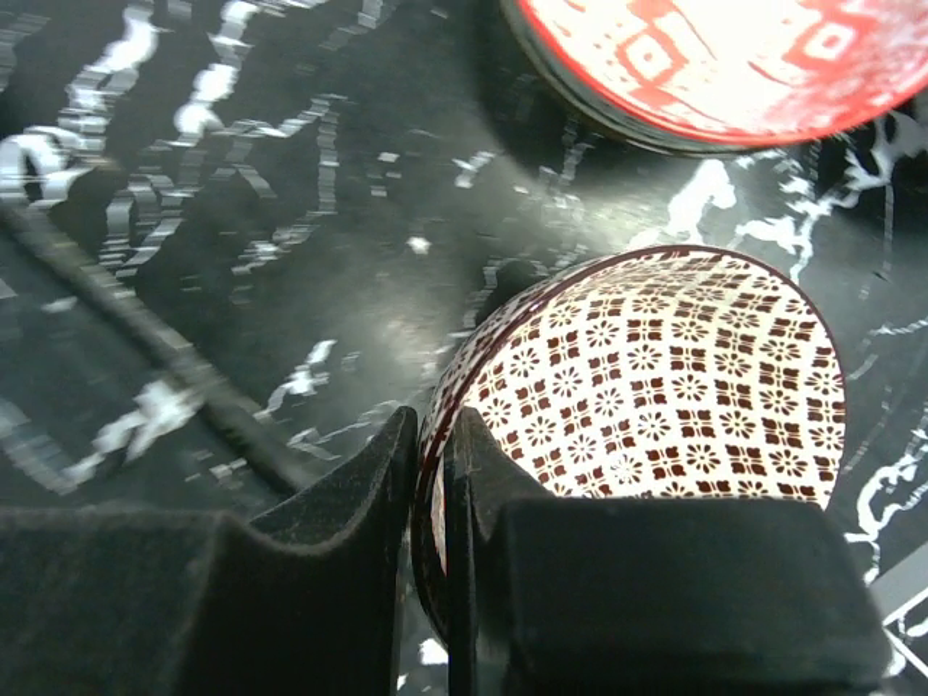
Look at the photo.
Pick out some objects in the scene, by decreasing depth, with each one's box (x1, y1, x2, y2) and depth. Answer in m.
1. black stick: [0, 204, 328, 494], 0.238 m
2. red patterned bowl: [502, 0, 928, 146], 0.162 m

